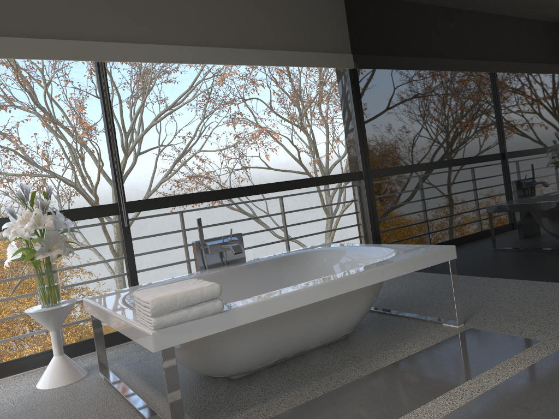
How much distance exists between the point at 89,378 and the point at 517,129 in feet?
11.7

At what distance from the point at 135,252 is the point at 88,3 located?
255 cm

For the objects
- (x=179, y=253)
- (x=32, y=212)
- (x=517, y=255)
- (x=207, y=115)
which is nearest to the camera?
(x=32, y=212)

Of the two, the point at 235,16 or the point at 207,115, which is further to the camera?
the point at 207,115

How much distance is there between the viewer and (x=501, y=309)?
324 cm

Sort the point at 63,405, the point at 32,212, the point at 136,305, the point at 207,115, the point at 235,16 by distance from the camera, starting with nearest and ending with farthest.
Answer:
1. the point at 136,305
2. the point at 63,405
3. the point at 32,212
4. the point at 235,16
5. the point at 207,115

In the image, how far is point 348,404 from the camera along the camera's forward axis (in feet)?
7.12

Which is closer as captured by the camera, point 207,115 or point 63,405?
point 63,405

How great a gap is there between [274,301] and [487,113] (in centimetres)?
271

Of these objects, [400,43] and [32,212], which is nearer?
[32,212]

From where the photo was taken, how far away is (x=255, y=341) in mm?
2509

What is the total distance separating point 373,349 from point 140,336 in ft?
4.57

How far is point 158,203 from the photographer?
3956mm

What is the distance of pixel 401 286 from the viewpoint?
14.1ft

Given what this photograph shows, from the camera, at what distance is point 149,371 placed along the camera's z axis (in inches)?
118

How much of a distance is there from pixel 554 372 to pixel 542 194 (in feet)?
6.16

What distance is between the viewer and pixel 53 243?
2.98 metres

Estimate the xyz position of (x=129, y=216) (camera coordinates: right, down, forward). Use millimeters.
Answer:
(-1639, 127, 5277)

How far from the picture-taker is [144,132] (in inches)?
644

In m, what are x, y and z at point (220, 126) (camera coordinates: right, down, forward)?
(-0.74, -0.98, 6.07)

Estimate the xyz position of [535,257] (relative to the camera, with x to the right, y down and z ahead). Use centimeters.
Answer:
(201, 41, 381)

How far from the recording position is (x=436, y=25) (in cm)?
426

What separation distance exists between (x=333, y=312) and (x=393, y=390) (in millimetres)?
628
